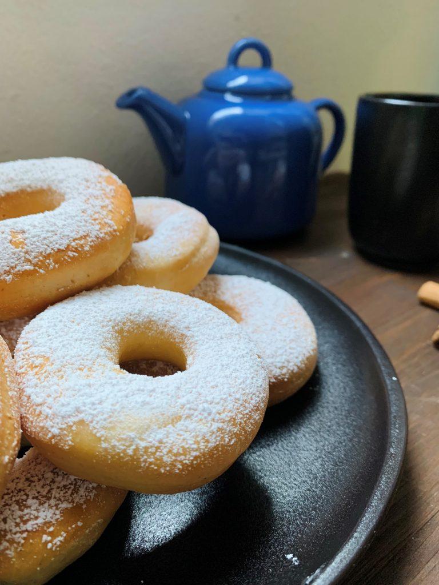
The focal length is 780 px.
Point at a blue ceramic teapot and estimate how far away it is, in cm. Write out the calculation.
Location: (243, 147)
Opposite edges: (136, 88), (315, 196)
Span in pixels = √((315 - 136)² + (196 - 88)²) = 209 px
Actual span ≈ 18.2 cm
Distance from the camera = focal length × actual span / span in pixels = 780 × 18.2 / 209 = 67.9 cm
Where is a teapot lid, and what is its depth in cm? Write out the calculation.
Location: (248, 75)
Opposite edges: (208, 75), (290, 80)
Span in pixels = √((290 - 208)² + (80 - 75)²) = 82 px
Actual span ≈ 7.1 cm
Distance from the camera = focal length × actual span / span in pixels = 780 × 7.1 / 82 = 67.5 cm
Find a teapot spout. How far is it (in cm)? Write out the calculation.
Location: (160, 124)
Opposite edges: (135, 88), (184, 161)
Span in pixels = √((184 - 135)² + (161 - 88)²) = 88 px
Actual span ≈ 7.6 cm
Distance from the camera = focal length × actual span / span in pixels = 780 × 7.6 / 88 = 67.4 cm
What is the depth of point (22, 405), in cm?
42.5
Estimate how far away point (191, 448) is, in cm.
41.6
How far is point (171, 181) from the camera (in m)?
0.707
